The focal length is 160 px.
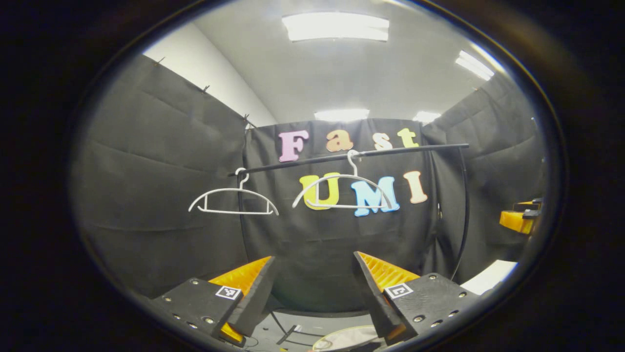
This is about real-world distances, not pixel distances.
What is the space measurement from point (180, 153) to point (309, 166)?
1.037m

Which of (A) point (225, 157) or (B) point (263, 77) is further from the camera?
(B) point (263, 77)

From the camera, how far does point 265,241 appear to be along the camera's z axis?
119.1 cm

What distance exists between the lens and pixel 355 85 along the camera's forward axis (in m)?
2.254

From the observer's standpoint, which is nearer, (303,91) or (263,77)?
(263,77)

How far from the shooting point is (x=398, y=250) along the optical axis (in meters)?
1.032

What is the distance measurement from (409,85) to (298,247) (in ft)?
10.698

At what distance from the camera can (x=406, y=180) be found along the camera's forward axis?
1.204 m

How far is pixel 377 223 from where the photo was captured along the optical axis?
3.714ft

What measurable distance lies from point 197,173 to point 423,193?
1783mm

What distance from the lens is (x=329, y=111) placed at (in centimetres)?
310.1

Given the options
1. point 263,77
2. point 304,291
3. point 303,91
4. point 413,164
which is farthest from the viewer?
point 303,91

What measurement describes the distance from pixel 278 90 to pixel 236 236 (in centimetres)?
273.6

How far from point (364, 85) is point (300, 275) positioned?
10.523 ft

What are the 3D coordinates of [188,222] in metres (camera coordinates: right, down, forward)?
(-0.734, 0.300, 0.678)

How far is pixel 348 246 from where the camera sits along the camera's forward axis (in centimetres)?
110.7

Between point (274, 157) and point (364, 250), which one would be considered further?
point (274, 157)

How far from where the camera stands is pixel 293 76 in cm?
207.2

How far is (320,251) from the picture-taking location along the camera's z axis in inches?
44.29

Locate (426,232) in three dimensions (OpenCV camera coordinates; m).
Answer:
(1.030, 0.554, 1.048)

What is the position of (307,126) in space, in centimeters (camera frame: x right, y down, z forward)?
(-4.2, -57.3, 146.2)

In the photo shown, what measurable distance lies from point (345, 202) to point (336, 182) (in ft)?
0.656

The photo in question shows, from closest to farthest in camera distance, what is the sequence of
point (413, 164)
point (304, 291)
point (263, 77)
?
point (304, 291) → point (413, 164) → point (263, 77)
